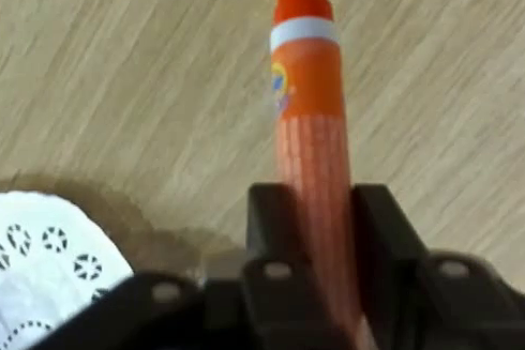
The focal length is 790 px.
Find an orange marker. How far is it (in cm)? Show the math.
Pixel: (309, 82)
Endpoints: (276, 148), (347, 142)
Apparent size = √((347 - 276)² + (148 - 142)²) = 71 px
Real size ≈ 1.5 cm
Distance from the camera = focal length × real size / apparent size = 790 × 1.5 / 71 = 16.7 cm
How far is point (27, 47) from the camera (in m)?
0.283
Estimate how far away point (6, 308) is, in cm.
32.6
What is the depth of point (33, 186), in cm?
30.6
